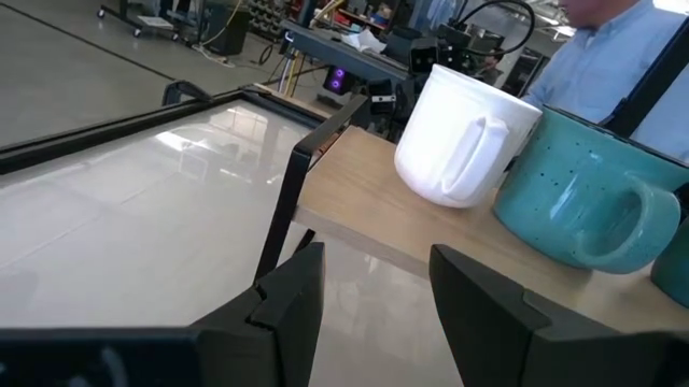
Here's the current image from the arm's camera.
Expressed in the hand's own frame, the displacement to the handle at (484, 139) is 0.08 m right, 0.01 m up and 0.13 m forward.
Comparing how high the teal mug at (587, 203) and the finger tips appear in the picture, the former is higher.
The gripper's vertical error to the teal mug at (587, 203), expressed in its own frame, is 0.03 m down.
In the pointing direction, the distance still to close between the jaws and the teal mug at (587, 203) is 0.13 m.
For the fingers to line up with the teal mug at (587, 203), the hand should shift 0.16 m right.
